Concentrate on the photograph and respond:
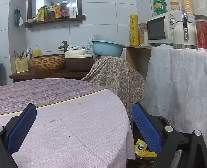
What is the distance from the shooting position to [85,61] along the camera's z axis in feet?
3.157

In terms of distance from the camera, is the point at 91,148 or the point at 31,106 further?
the point at 91,148

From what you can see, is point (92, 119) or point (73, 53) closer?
point (92, 119)

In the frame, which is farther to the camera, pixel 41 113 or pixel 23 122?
pixel 41 113

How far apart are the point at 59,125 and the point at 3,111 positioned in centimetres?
25.1

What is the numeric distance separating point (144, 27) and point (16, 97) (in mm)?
1263

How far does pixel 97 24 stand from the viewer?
1.313m

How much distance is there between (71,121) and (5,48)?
3.655 feet

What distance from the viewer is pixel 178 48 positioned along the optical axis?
22.37 inches

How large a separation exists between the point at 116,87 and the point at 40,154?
2.906 ft

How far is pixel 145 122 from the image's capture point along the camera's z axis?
0.293 feet

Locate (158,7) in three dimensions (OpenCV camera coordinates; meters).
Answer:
(0.541, -0.669, 0.840)

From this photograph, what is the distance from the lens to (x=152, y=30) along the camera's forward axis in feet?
3.107

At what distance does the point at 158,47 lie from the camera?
0.782 metres

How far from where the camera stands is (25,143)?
229mm

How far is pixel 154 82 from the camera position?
78.2 cm

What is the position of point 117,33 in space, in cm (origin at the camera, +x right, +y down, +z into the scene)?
(19.5, -62.3, 138.3)
